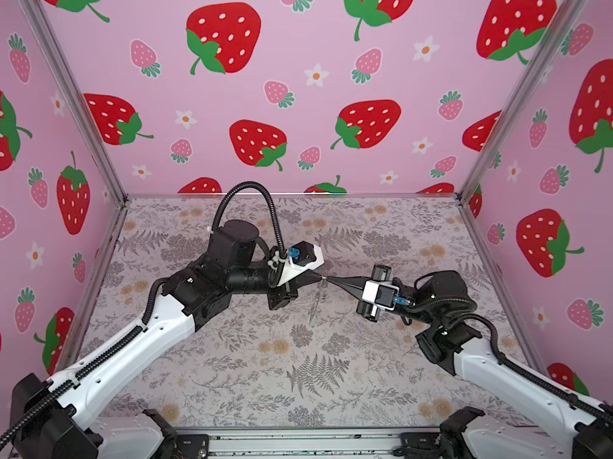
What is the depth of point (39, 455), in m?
0.405
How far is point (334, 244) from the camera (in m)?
1.118
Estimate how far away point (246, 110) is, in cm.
103.9
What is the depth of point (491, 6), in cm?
82.5
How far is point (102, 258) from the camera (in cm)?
113.9
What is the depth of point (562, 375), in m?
0.858
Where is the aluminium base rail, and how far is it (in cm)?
(264, 455), 76.7 cm
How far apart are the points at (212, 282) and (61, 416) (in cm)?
24.2
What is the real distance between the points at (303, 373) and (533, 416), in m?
0.480
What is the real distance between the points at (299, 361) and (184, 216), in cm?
59.4
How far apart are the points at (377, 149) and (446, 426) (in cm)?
77.5
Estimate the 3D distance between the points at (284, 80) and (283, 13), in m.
0.165
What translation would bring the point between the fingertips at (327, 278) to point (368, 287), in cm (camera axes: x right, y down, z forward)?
5.1, 0.2, -10.2
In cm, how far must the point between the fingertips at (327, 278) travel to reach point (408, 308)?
16.3
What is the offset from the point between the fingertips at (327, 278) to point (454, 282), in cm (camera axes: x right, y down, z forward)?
19.4, -0.5, -9.0
